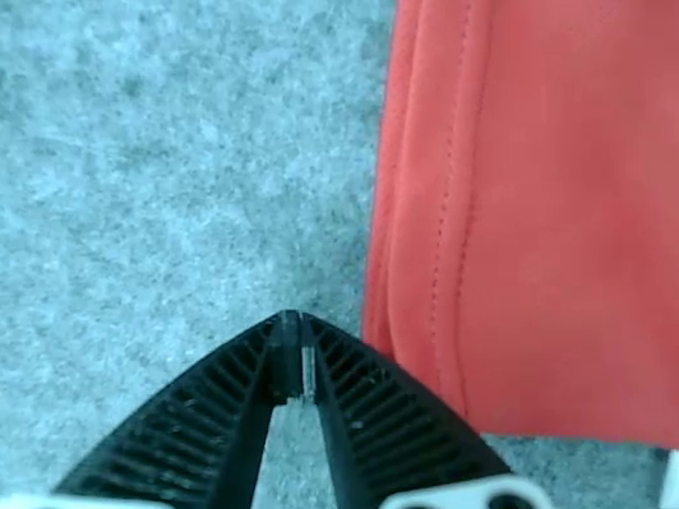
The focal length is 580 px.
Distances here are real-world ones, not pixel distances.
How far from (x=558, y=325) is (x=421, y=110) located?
0.06 m

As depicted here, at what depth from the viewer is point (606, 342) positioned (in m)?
0.13

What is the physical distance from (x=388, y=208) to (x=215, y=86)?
0.148ft

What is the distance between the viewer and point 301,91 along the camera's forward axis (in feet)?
0.40

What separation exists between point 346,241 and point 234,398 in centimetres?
4.3

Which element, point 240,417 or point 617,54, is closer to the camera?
point 240,417

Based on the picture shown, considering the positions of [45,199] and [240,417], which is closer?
[240,417]

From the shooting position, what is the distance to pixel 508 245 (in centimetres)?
12.9

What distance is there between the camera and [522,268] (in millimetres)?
130

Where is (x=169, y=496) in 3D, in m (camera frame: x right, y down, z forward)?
(-0.023, 0.033, 0.080)

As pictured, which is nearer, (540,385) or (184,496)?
(184,496)

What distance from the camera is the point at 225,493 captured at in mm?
87

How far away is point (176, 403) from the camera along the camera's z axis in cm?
9.7

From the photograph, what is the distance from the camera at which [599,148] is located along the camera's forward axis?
12.8cm

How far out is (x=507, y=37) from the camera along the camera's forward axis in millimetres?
124

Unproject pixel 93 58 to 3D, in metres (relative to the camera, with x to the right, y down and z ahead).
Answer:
(-0.051, -0.041, 0.118)

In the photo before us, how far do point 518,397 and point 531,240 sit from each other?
3.5 cm

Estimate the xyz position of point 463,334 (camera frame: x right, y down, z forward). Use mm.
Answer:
(28, 18, 131)

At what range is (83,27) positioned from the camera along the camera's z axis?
0.384ft

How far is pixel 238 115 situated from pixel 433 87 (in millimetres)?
42

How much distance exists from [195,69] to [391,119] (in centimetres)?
4.2
